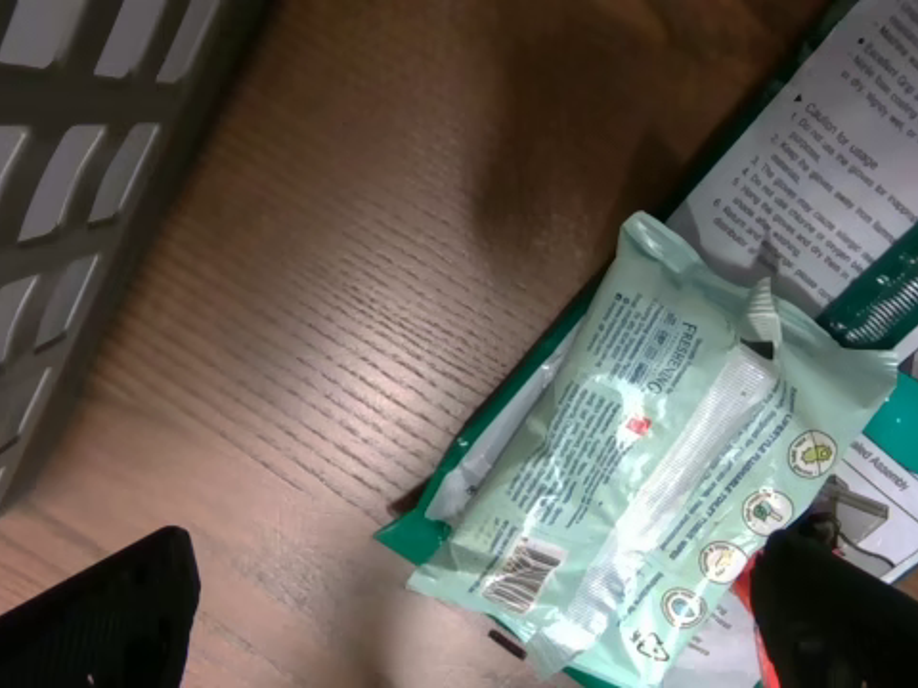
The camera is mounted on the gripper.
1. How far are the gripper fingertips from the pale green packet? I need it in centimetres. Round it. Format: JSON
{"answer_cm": 9}
